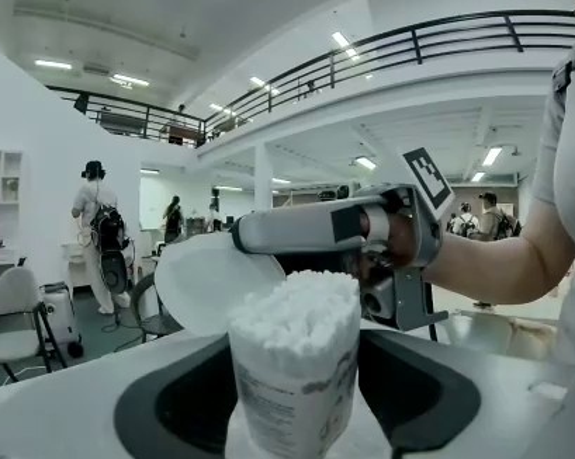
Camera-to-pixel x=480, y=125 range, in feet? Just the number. 7.2
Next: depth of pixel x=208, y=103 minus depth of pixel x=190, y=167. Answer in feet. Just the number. 7.7
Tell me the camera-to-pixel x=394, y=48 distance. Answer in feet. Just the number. 7.3
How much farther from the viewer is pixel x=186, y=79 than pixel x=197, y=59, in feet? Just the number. 2.6
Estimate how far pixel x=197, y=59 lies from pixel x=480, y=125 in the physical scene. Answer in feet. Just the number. 23.0
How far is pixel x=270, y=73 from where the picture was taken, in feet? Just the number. 19.3
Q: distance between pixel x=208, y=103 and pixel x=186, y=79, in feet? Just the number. 5.3
